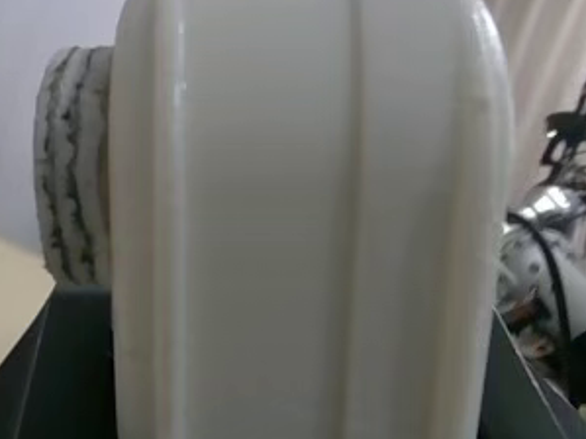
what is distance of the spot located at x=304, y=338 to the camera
About 6.1 centimetres

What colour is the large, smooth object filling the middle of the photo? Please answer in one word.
White

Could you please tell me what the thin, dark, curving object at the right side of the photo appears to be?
A black cable

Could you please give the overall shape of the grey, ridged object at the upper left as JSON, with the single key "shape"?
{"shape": "round"}

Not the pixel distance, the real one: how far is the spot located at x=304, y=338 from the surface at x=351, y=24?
About 2.5 centimetres

